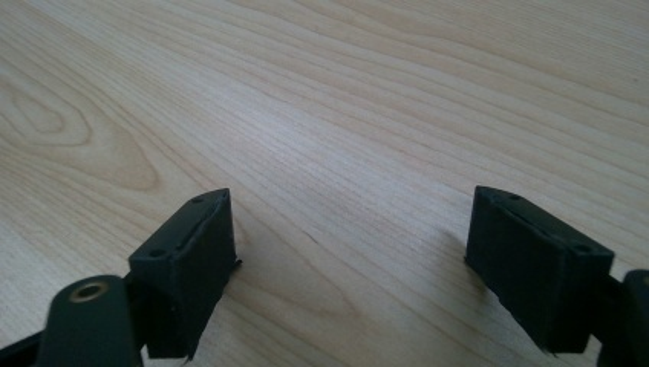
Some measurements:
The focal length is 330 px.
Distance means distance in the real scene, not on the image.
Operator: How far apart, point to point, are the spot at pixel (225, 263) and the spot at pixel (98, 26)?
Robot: I get 5.9 in.
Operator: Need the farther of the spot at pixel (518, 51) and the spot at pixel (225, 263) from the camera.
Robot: The spot at pixel (518, 51) lies farther out.
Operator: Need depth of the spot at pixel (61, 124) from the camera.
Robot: The spot at pixel (61, 124) sits about 5.2 in away.
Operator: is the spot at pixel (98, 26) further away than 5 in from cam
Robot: yep
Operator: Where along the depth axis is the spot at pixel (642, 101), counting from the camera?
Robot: Roughly 5.5 in.
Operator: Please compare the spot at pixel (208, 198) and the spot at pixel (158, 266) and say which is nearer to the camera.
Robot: It looks like the spot at pixel (158, 266) is nearer.
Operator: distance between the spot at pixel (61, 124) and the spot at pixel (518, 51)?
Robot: About 7.9 in, straight-line.
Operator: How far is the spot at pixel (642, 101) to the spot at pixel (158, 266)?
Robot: They're about 7.5 in apart.
